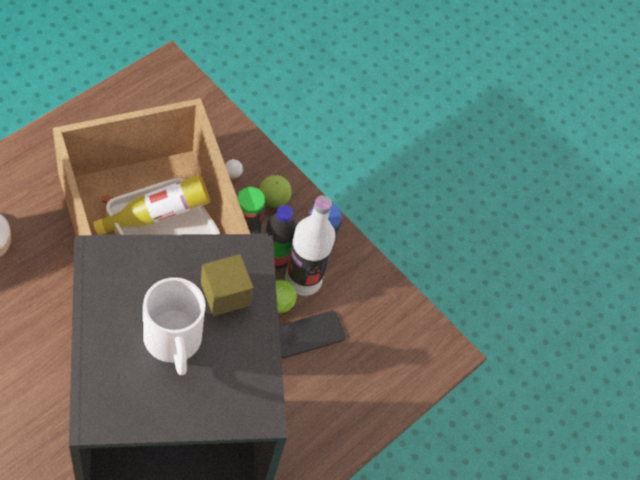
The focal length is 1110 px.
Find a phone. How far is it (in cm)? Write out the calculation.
Pixel: (310, 333)
Endpoints: (305, 318), (314, 349)
Apparent size = √((314 - 305)² + (349 - 318)²) = 32 px
Real size ≈ 6.6 cm
Depth = focal length × real size / apparent size = 1110 × 6.6 / 32 = 228.9 cm
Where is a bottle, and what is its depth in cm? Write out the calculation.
Pixel: (282, 234)
Endpoints: (265, 233), (293, 239)
Apparent size = √((293 - 265)² + (239 - 233)²) = 29 px
Real size ≈ 5.5 cm
Depth = focal length × real size / apparent size = 1110 × 5.5 / 29 = 210.5 cm
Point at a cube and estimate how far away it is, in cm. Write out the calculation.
Pixel: (226, 285)
Endpoints: (220, 260), (234, 309)
Apparent size = √((234 - 220)² + (309 - 260)²) = 51 px
Real size ≈ 7.0 cm
Depth = focal length × real size / apparent size = 1110 × 7.0 / 51 = 152.4 cm
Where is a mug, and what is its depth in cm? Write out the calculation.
Pixel: (173, 313)
Endpoints: (174, 278), (174, 361)
Apparent size = 361 - 278 = 83 px
Real size ≈ 11.2 cm
Depth = focal length × real size / apparent size = 1110 × 11.2 / 83 = 149.8 cm
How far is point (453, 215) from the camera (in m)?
3.487
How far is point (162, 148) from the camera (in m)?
2.347
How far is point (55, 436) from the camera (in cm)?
204.9
